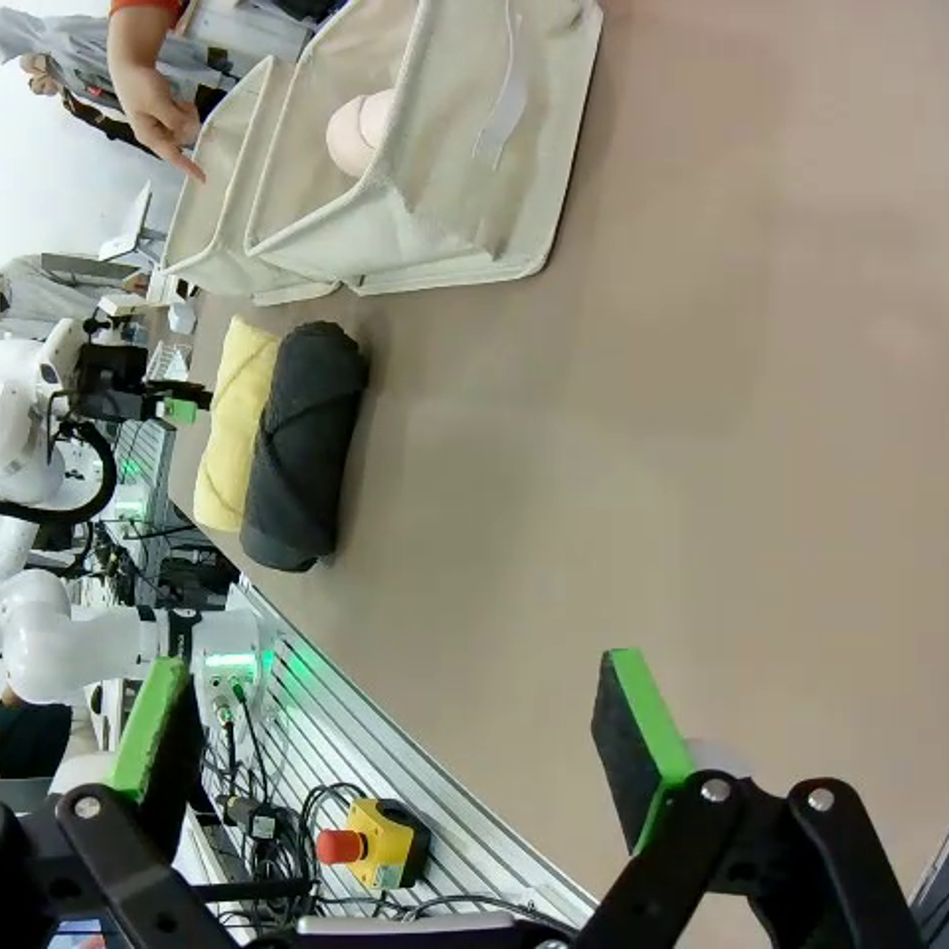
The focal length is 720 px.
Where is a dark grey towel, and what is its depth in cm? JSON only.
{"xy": [321, 366], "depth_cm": 57.2}
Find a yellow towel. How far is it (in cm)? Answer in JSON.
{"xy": [246, 364], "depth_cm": 71.7}
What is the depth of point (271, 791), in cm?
99.1
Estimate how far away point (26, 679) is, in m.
0.862
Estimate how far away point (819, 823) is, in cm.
8.3
